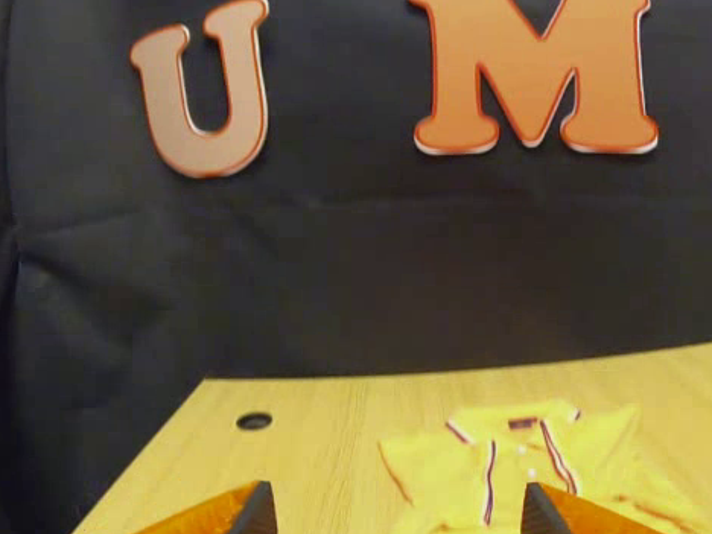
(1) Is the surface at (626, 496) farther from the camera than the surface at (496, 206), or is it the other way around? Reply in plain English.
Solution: I think the surface at (496, 206).
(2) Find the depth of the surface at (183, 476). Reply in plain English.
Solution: Maybe 542 millimetres.
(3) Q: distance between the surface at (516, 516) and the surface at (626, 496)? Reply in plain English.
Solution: They're about 123 millimetres apart.
